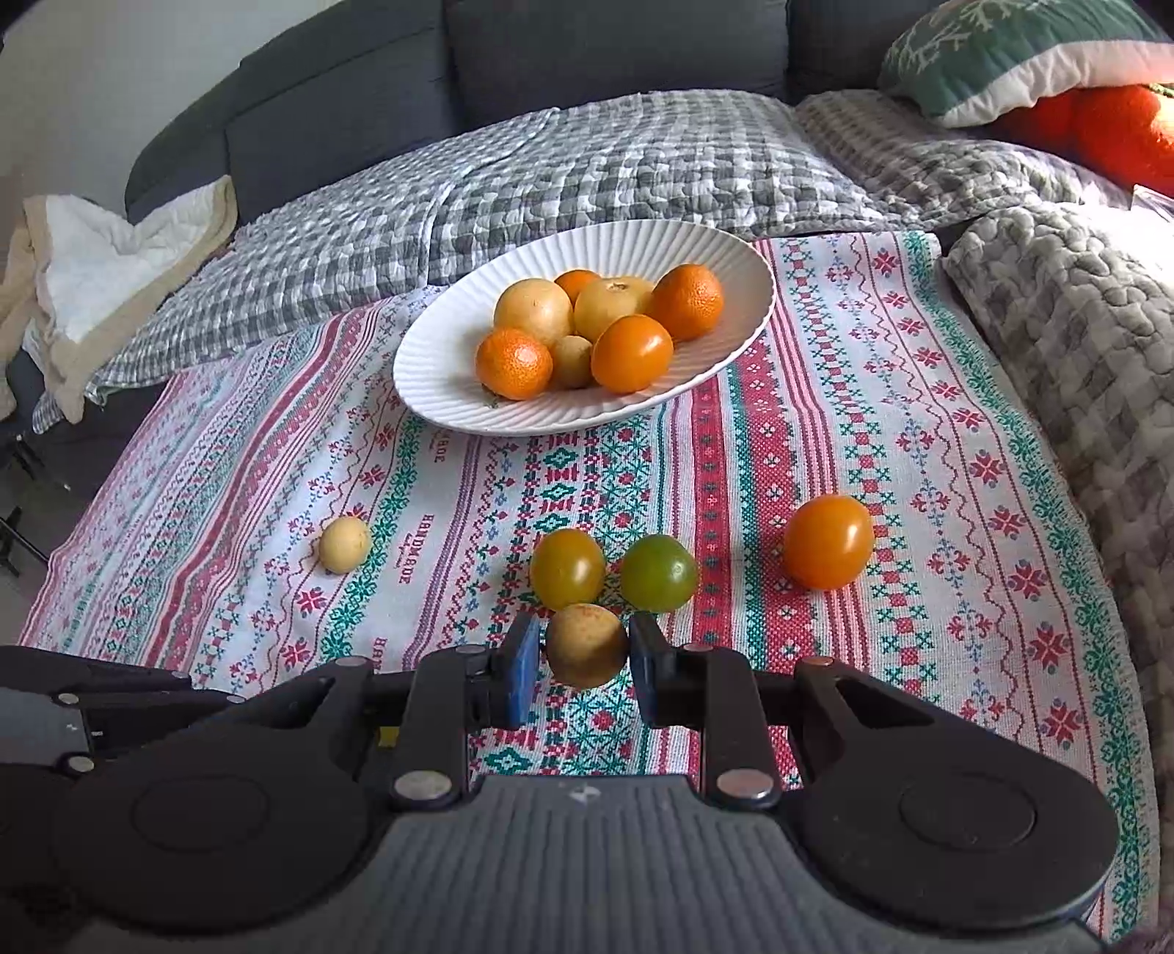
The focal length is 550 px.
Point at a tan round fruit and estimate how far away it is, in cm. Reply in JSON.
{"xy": [587, 644], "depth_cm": 12.8}
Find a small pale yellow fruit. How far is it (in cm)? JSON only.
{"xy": [344, 543], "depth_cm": 24.3}
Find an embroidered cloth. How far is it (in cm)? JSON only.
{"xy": [916, 439], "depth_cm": 20.4}
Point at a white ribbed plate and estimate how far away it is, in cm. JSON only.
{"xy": [439, 352], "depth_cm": 30.4}
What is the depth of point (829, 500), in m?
0.177
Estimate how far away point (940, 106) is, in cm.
28.7
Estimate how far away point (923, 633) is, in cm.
15.5
